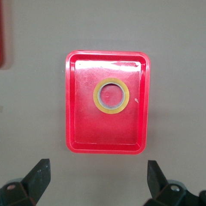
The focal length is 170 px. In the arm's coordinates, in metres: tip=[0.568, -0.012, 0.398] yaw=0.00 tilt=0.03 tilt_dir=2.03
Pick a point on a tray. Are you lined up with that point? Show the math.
Tray: at (84, 124)
Spot straight below the gripper: (108, 112)
Offset right in the picture: about -0.082 m
Offset up in the picture: about -0.047 m
Picture right, in the arm's axes = (cos(yaw), sin(yaw)) = (cos(0.00), sin(0.00)) = (1.000, 0.000)
Picture up, in the arm's axes = (-sin(yaw), cos(yaw)) = (0.000, 1.000)
Move = offset right * picture right + offset up * picture up = -0.082 * (1.000, 0.000) + (-0.047) * (0.000, 1.000) = (-0.082, -0.047) m
New position = tip + move = (0.568, -0.012) + (-0.082, -0.047) = (0.486, -0.059) m
Distance to move = sqrt((-0.082)^2 + (-0.047)^2) = 0.095 m
Lined up (within 0.02 m)? 0.095 >= 0.02, so no
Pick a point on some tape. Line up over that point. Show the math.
Tape: at (96, 95)
Spot straight below the gripper: (108, 112)
Offset right in the picture: about -0.035 m
Offset up in the picture: about 0.051 m
Picture right, in the arm's axes = (cos(yaw), sin(yaw)) = (cos(0.00), sin(0.00)) = (1.000, 0.000)
Picture up, in the arm's axes = (-sin(yaw), cos(yaw)) = (0.000, 1.000)
Move = offset right * picture right + offset up * picture up = -0.035 * (1.000, 0.000) + 0.051 * (0.000, 1.000) = (-0.035, 0.051) m
New position = tip + move = (0.568, -0.012) + (-0.035, 0.051) = (0.533, 0.039) m
Distance to move = sqrt((-0.035)^2 + 0.051^2) = 0.062 m
Already lined up (within 0.02 m)? 0.062 >= 0.02, so no
